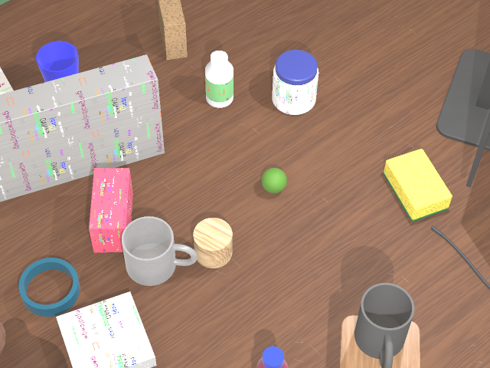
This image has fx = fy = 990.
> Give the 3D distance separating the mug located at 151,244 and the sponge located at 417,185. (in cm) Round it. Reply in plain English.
The actual distance between the mug located at 151,244 and the sponge located at 417,185 is close to 45 cm.
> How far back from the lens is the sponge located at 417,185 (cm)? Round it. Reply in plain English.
Looking through the camera, the sponge located at 417,185 is about 164 cm away.
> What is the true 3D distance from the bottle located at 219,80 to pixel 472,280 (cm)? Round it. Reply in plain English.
The distance from the bottle located at 219,80 to pixel 472,280 is 54 cm.
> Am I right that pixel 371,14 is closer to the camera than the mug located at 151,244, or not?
No
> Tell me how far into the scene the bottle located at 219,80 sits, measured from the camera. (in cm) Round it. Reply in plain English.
The distance from the camera to the bottle located at 219,80 is 172 cm.
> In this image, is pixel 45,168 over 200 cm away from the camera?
No
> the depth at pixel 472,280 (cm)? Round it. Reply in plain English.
Pixel 472,280 is at a depth of 158 cm.
